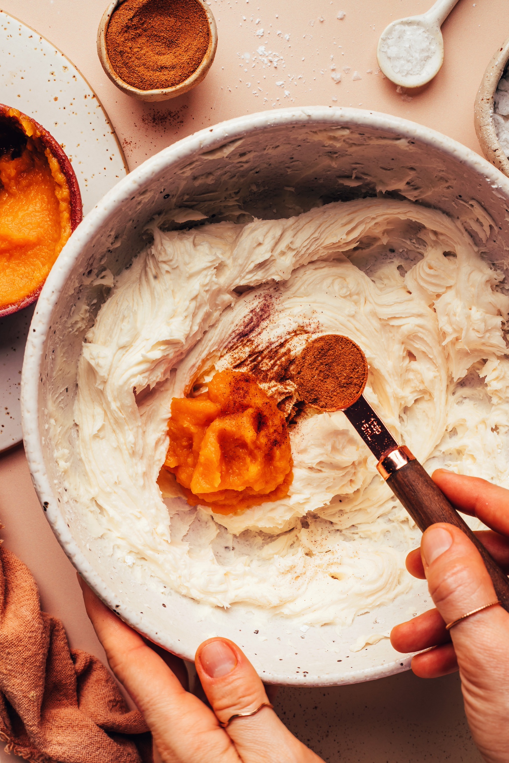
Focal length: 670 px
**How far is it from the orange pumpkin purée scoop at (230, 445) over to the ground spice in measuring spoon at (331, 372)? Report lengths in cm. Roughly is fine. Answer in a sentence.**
The direct distance between the orange pumpkin purée scoop at (230, 445) and the ground spice in measuring spoon at (331, 372) works out to 6 cm.

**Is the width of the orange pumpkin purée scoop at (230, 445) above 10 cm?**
no

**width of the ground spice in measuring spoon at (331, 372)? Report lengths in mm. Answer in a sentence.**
The width of the ground spice in measuring spoon at (331, 372) is 31 mm.

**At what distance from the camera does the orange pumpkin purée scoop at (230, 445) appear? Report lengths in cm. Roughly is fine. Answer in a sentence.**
Seen from the camera, the orange pumpkin purée scoop at (230, 445) lies at a depth of 31 cm.

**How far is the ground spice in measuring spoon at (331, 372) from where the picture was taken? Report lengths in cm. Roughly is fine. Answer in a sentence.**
Along the camera's viewing axis, the ground spice in measuring spoon at (331, 372) is 29 cm out.

